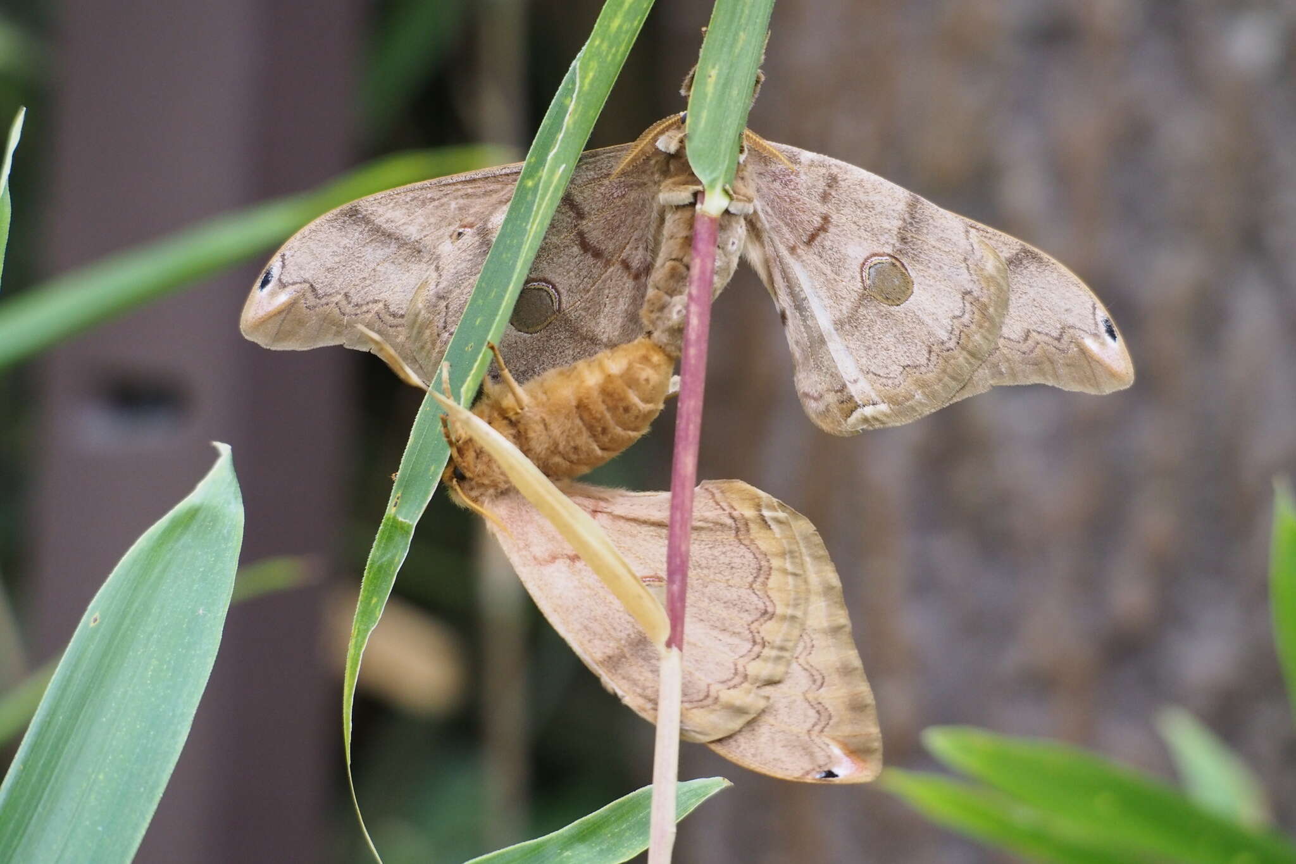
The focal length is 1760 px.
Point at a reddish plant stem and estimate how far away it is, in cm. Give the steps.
Pixel: (690, 420)
Edges: (670, 645), (701, 194)
Size in the image = sqrt((701 - 670)^2 + (645 - 194)^2) = 452 px
Real size ≈ 5.4 cm
Distance = focal length * real size / size in the image = 1760 * 5.4 / 452 = 21.0 cm
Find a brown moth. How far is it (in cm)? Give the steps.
Pixel: (792, 226)
Edges: (280, 252), (1110, 316)
Size in the image = sqrt((1110 - 280)^2 + (316 - 252)^2) = 832 px
Real size ≈ 12.7 cm
Distance = focal length * real size / size in the image = 1760 * 12.7 / 832 = 26.9 cm
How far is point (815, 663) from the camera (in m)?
0.248
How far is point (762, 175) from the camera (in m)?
0.270
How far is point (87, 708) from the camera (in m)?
0.230
